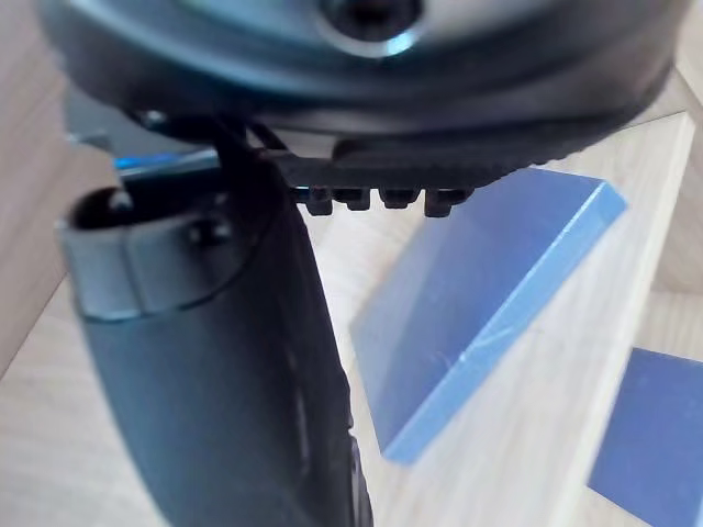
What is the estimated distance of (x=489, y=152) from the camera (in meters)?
0.060

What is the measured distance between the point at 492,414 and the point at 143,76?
0.916 feet

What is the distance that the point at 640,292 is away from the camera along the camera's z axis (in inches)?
8.35

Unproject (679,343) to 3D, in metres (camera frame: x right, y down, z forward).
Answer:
(0.470, 0.108, 0.479)

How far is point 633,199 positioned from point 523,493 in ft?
0.711

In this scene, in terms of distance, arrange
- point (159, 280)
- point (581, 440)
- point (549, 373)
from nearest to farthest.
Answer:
point (159, 280) → point (581, 440) → point (549, 373)

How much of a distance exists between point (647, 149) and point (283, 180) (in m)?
0.296

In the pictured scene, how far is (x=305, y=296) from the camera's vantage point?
0.064 metres

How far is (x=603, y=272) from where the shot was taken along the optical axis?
236 mm

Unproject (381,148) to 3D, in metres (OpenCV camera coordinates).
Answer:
(0.004, -0.022, 0.059)

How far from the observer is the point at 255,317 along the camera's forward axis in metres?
0.053

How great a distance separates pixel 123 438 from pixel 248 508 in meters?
0.026

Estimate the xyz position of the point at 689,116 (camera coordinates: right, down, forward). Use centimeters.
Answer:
(23.1, -10.8, 22.6)

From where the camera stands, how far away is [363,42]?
0.142 feet

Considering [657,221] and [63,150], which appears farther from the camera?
[63,150]

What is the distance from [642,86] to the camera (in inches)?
2.02

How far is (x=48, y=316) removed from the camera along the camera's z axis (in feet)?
1.215

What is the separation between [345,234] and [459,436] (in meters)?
0.304

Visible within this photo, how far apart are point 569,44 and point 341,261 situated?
0.444m

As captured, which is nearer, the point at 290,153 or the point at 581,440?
the point at 290,153

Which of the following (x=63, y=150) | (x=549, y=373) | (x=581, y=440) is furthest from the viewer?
(x=63, y=150)

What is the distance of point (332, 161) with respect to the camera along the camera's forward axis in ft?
0.216
